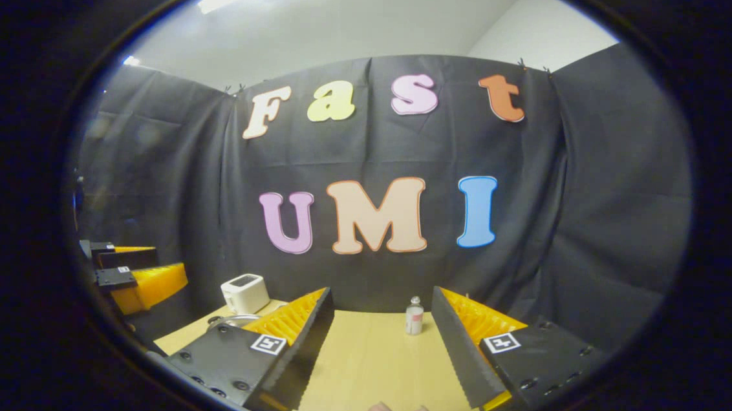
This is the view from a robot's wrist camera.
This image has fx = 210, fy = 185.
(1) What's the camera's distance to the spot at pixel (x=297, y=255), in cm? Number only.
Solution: 85.8
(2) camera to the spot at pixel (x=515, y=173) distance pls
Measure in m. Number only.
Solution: 0.677
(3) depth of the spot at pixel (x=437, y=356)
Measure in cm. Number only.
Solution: 46.7
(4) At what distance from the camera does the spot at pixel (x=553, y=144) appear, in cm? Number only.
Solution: 60.7
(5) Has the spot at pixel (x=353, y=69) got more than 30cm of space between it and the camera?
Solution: Yes
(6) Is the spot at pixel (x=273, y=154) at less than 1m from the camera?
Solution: Yes
